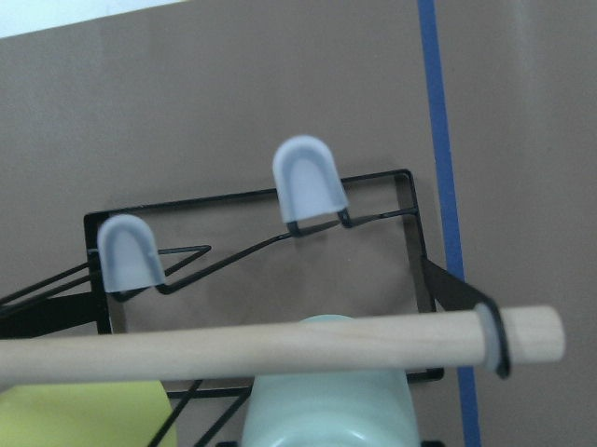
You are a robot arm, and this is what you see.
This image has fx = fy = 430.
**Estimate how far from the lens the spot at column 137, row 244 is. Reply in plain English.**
The spot at column 137, row 244 is at a depth of 14.3 centimetres.

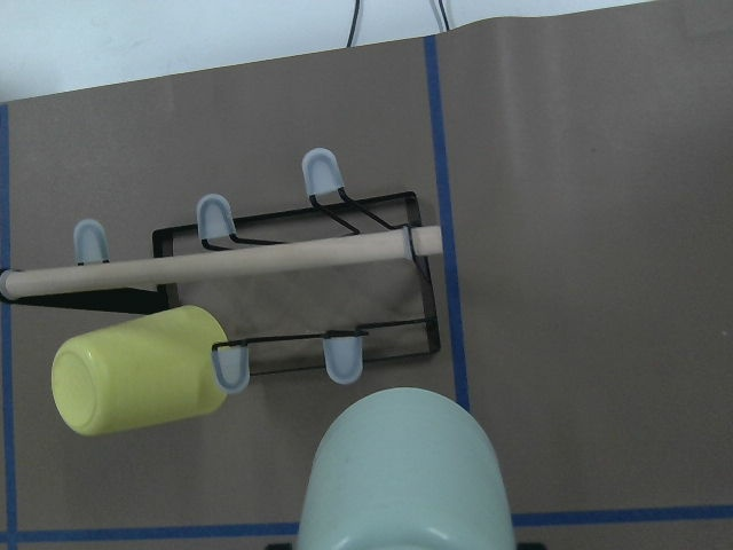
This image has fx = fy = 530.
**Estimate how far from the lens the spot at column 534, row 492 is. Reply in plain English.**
The spot at column 534, row 492 is at a depth of 41.0 centimetres.

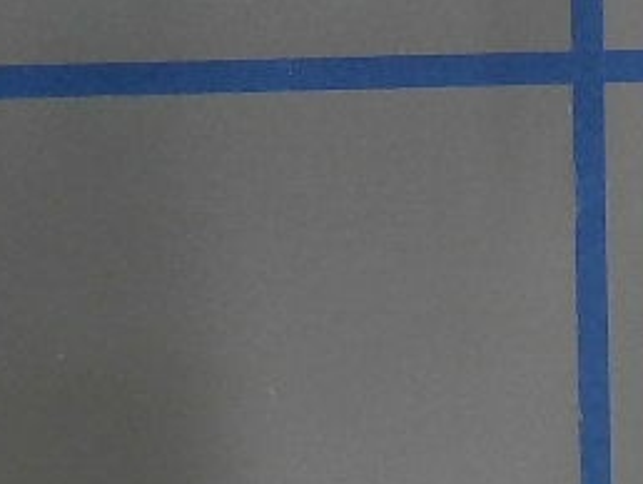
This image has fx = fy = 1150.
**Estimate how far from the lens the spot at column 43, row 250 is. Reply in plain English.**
The spot at column 43, row 250 is at a depth of 35.9 centimetres.

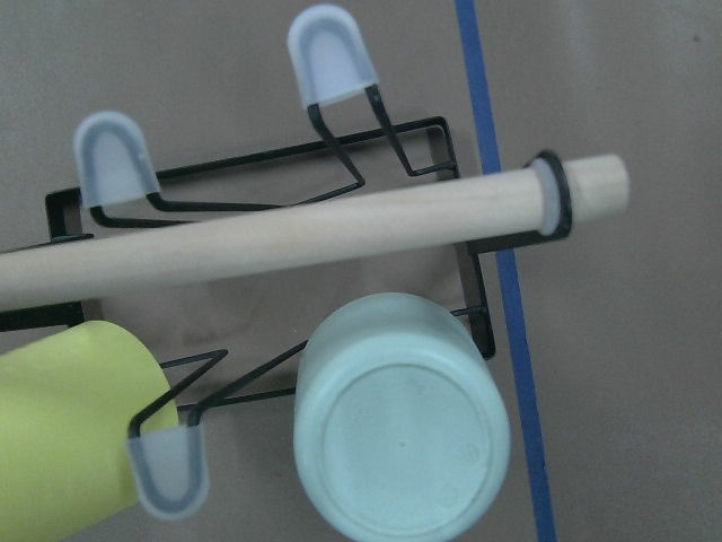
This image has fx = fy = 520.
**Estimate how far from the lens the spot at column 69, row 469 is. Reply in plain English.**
The spot at column 69, row 469 is at a depth of 16.8 centimetres.

